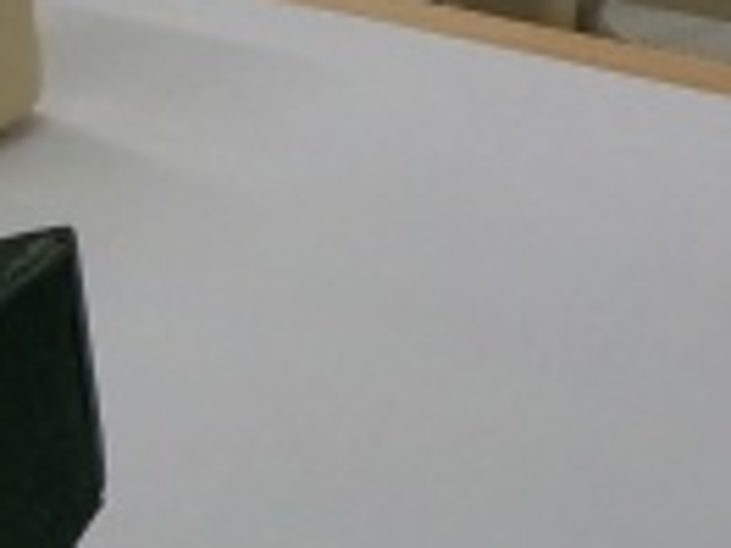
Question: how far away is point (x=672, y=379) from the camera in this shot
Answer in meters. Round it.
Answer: 0.27 meters.

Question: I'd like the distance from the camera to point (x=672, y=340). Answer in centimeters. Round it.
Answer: 28 centimeters.

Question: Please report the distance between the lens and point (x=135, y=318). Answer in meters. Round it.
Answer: 0.29 meters.

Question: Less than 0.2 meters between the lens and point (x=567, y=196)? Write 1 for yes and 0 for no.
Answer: 0

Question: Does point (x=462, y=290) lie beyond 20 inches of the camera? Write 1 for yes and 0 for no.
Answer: 0

